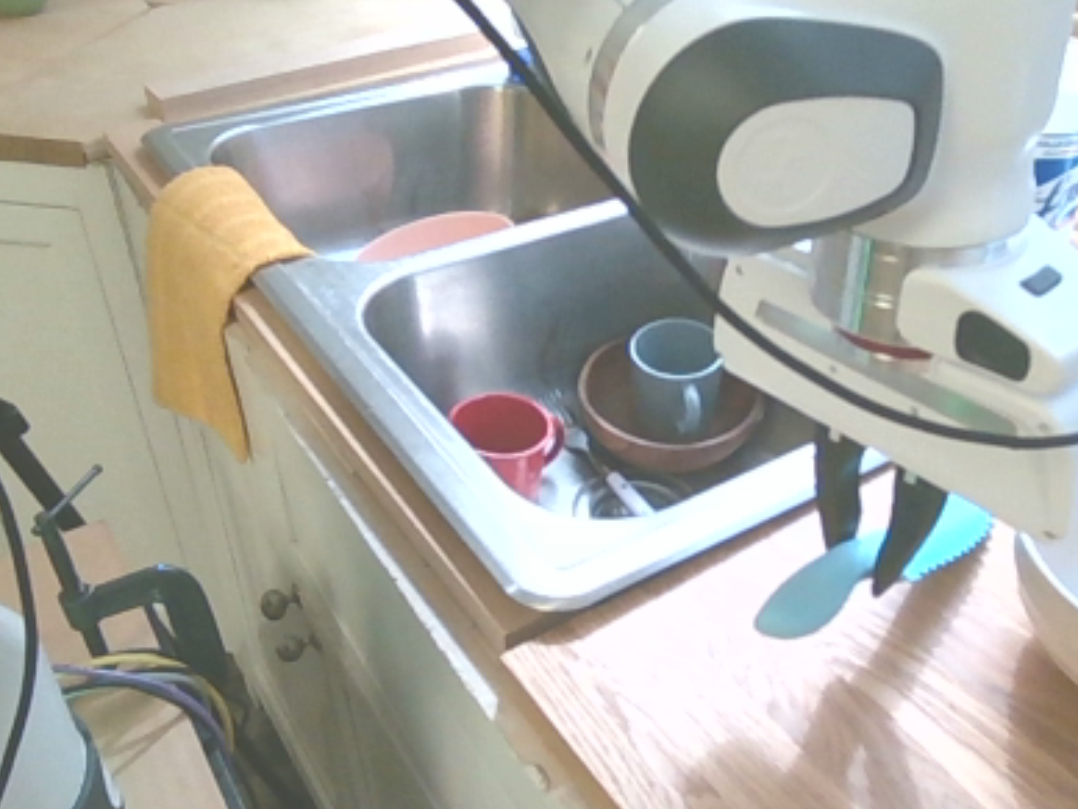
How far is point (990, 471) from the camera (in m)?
0.464
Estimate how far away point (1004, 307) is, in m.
0.414
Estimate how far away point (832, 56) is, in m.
0.349
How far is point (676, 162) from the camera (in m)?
0.363
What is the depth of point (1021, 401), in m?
0.426
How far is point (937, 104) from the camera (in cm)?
37.1
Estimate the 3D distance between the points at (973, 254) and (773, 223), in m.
0.096
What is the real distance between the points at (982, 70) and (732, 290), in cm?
18.4
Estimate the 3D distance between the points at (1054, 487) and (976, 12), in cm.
18.6
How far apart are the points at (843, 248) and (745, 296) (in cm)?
9.9
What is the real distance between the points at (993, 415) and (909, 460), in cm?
5.3
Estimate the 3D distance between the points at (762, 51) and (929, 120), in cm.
6.7
